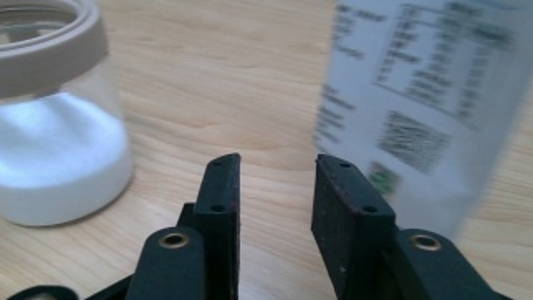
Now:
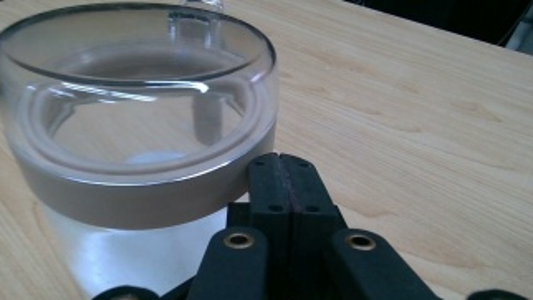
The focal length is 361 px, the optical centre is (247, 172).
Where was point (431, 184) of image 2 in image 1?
[254, 101]
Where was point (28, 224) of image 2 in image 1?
out of view
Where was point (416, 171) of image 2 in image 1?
[244, 94]
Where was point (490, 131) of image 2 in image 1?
[314, 61]
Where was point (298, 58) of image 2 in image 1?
[162, 25]
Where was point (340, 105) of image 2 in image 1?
[192, 56]
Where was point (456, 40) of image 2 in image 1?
[306, 0]
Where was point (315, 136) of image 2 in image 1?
[164, 80]
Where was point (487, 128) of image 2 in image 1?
[312, 59]
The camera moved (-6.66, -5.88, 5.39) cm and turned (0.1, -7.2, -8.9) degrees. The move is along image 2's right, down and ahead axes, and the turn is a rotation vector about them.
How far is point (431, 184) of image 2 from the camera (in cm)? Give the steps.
In image 1: (254, 101)
Lens distortion: small
Corrected for the turn = (254, 101) rotated by (-0.1, 7.2, 8.9) degrees = (311, 106)
Disparity in x = 311 − 431 = -120 px
Pixels from centre = 311 − 247 = 64 px
Depth = (focal length × move right − pixels from centre × move ahead) / disparity = (361 × (-6.66) − 64 × 5.39) / (-120) = (-2404.26 − 344.96) / (-120) = -2749.22 / (-120) = 22.9 cm
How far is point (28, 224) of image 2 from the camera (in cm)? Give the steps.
In image 1: out of view, so can't triangulate
Depth by eye ≈ 18.4 cm
